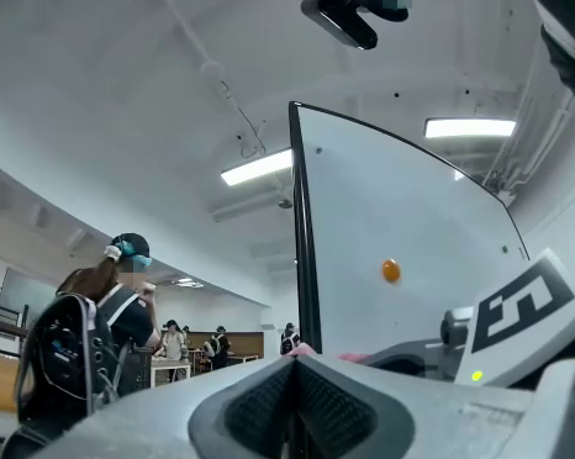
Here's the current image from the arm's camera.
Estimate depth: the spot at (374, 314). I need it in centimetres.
20.2
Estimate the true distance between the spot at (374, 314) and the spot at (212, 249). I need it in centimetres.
320.9
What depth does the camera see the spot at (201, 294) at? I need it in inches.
174.9
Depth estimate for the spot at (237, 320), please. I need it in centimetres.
413.8
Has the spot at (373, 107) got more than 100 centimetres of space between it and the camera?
Yes
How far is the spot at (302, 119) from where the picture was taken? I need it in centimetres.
40.4
